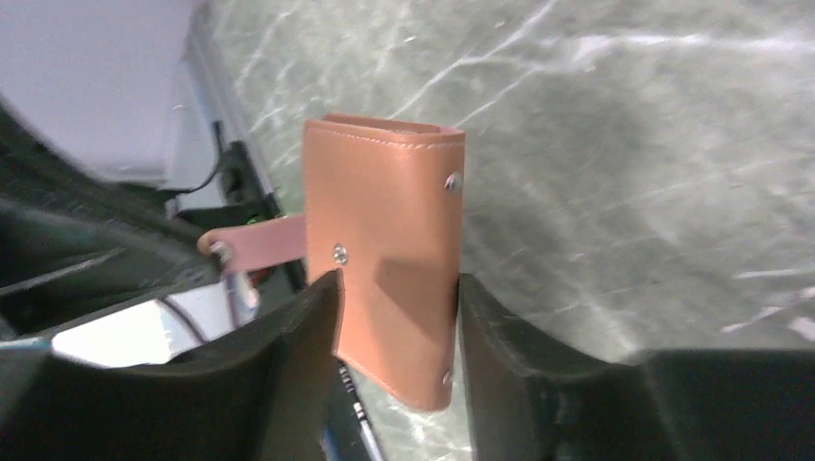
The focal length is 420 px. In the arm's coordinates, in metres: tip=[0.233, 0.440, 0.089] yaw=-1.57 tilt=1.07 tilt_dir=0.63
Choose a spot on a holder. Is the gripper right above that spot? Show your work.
Holder: at (389, 230)
Where the gripper would land: (398, 280)
Error right in the image ~ 0.003 m
Error up in the image ~ 0.018 m
Image right, in the arm's axes = (cos(yaw), sin(yaw)) = (cos(-1.57), sin(-1.57)) = (0.001, -1.000)
Image up, in the arm's axes = (-sin(yaw), cos(yaw)) = (1.000, 0.001)
Move = error right * image right + error up * image up = 0.003 * (0.001, -1.000) + 0.018 * (1.000, 0.001) = (0.018, -0.003) m
Goal = tip + move = (0.233, 0.440) + (0.018, -0.003) = (0.251, 0.437) m
Length of the move = sqrt(0.018**2 + (-0.003)**2) = 0.018 m
Lined up (within 0.02 m)? 0.018 < 0.02, so yes
